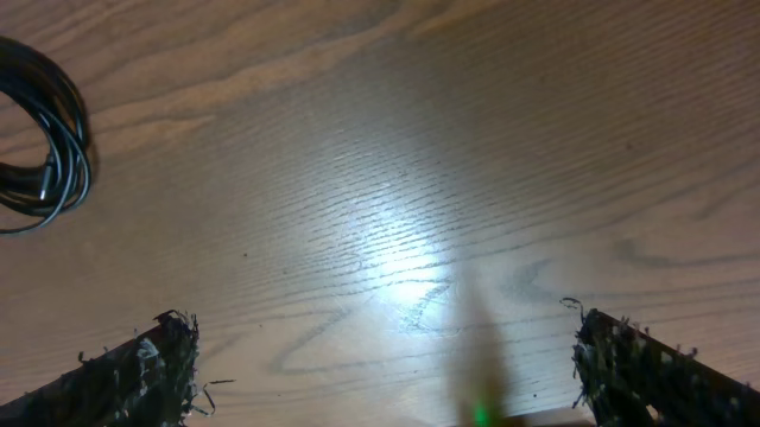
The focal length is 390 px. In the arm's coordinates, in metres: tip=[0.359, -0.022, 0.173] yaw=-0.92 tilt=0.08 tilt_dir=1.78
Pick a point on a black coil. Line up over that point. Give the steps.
Black coil: at (43, 190)
Where the gripper would land: (397, 160)
Error right in the image ≈ -0.263 m
Error up in the image ≈ -0.026 m
Image right, in the arm's axes = (cos(yaw), sin(yaw)) = (cos(-0.92), sin(-0.92)) = (0.606, -0.796)
Image up, in the arm's axes = (-sin(yaw), cos(yaw)) = (0.796, 0.606)
Move = error right * image right + error up * image up = -0.263 * (0.606, -0.796) + (-0.026) * (0.796, 0.606) = (-0.180, 0.194) m
Target = tip + move = (0.359, -0.022) + (-0.180, 0.194) = (0.179, 0.172) m
Length of the move = sqrt((-0.180)^2 + 0.194^2) = 0.265 m
Already lined up (within 0.02 m)? 0.265 >= 0.02, so no
